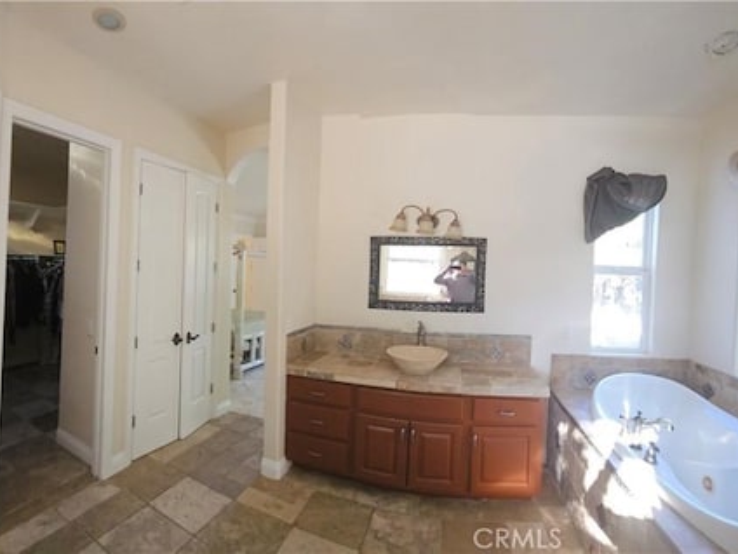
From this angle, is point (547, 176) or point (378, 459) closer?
point (378, 459)

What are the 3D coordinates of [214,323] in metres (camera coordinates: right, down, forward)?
(-1.41, 0.42, 2.94)

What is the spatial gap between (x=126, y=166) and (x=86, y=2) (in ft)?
2.90

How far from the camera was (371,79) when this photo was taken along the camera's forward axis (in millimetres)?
2175

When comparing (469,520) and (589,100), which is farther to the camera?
(589,100)

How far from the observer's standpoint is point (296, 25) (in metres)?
1.67

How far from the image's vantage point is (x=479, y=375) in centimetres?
240

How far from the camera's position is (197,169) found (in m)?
2.61

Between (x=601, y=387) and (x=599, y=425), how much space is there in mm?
514

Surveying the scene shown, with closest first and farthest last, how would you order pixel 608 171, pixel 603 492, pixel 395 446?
1. pixel 603 492
2. pixel 395 446
3. pixel 608 171

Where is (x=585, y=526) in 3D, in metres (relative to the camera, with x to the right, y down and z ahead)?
(1.11, 1.31, 1.91)

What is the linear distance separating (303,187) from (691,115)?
9.14 feet

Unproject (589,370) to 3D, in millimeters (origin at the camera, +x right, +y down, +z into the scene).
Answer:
(1588, 689, 2711)

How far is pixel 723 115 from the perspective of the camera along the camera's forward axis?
2.53 meters

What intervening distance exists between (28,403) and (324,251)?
10.5ft

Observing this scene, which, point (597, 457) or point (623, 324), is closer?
point (597, 457)

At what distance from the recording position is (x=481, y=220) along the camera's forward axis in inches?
108

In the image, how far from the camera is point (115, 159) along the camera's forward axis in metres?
2.02

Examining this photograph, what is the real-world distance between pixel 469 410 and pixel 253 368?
3138 mm

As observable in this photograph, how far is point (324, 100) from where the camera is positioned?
2.44m

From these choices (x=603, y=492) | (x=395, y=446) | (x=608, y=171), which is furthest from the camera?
(x=608, y=171)

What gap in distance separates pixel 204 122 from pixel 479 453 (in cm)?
311

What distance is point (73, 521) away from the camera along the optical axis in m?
1.68
